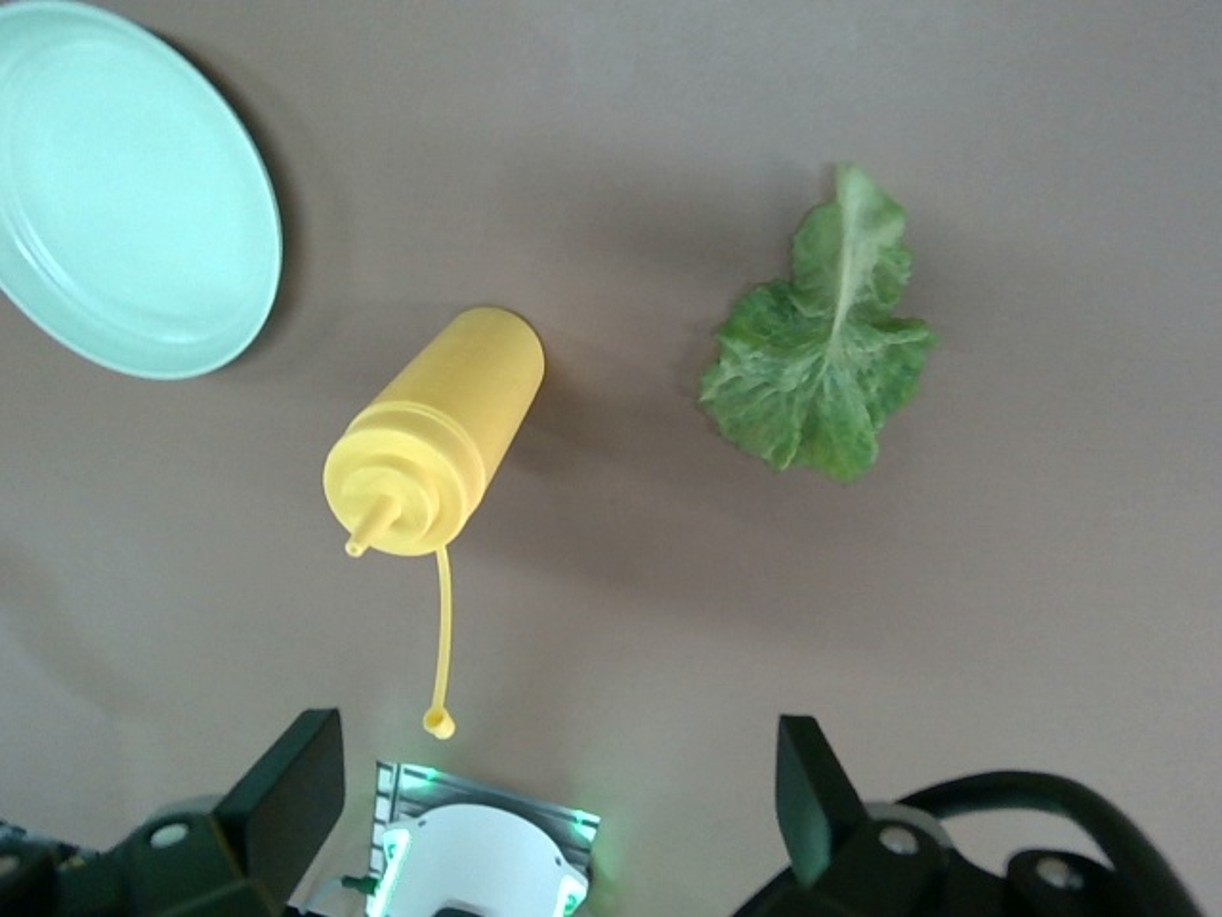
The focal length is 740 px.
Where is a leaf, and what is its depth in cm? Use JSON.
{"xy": [823, 354], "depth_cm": 39.9}
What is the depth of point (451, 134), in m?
0.39
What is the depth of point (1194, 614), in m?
0.46
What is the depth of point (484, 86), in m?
0.38
